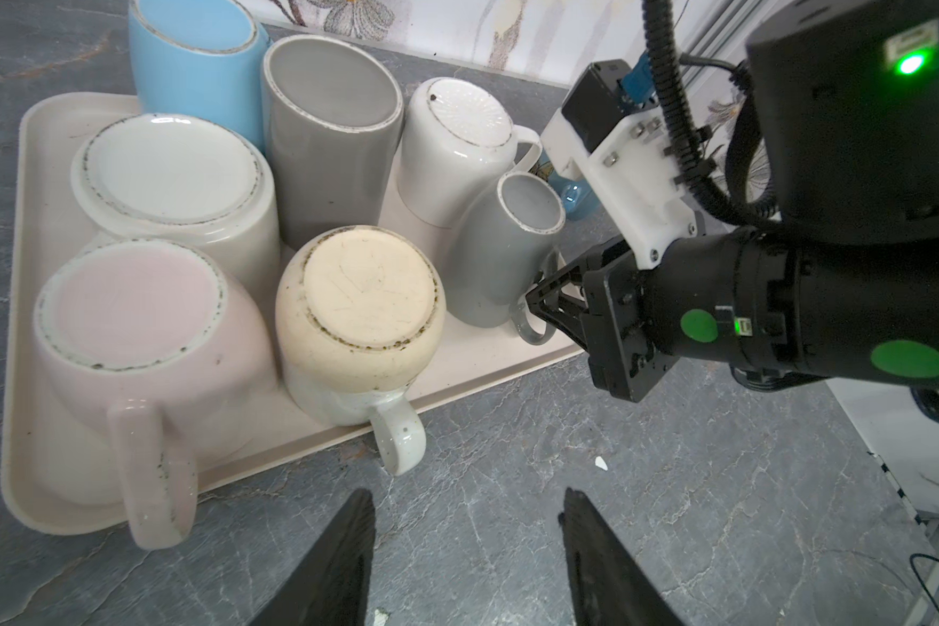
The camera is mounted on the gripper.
- the white mug at column 461, row 135 separation from fingertips (cm): 23.9
- the tall grey mug at column 333, row 97 lateral side vs the fingertips: left
- Up/down (gripper camera) from the gripper axis to the light blue mug at column 198, row 42: up
- gripper-frame vertical shift to the tall grey mug at column 333, row 97 (cm; use signs: + is up): 9.4
- remaining stroke from the jaw tips to the light blue mug at column 198, row 42 (cm): 16.8
- the tray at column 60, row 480 separation from fingertips (cm): 21.5
